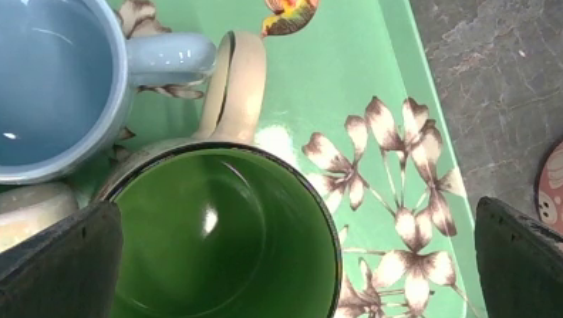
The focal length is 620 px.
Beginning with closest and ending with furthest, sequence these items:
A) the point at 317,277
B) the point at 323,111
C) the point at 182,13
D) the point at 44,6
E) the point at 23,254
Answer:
1. the point at 23,254
2. the point at 317,277
3. the point at 44,6
4. the point at 182,13
5. the point at 323,111

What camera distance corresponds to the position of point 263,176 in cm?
27.6

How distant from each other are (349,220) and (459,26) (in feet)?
0.471

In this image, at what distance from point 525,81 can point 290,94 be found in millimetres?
165

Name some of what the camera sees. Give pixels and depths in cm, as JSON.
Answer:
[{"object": "green floral tray", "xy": [358, 6], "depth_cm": 36.2}]

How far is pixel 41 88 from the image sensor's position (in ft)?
1.032

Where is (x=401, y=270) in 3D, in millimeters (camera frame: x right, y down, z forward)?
(74, 68, 378)

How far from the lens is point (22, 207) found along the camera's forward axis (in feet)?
0.731

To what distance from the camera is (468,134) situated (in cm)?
39.2

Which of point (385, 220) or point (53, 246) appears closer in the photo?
point (53, 246)

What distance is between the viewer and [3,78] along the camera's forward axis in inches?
12.15

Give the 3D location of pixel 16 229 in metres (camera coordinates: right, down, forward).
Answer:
(-0.093, 0.025, 0.219)

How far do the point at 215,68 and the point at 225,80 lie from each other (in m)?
0.022

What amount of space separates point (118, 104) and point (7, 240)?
0.065 m

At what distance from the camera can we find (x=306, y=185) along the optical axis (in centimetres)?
24.1

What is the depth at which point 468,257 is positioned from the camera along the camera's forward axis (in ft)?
1.271

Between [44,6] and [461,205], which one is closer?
[44,6]

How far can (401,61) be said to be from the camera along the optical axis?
0.368 metres
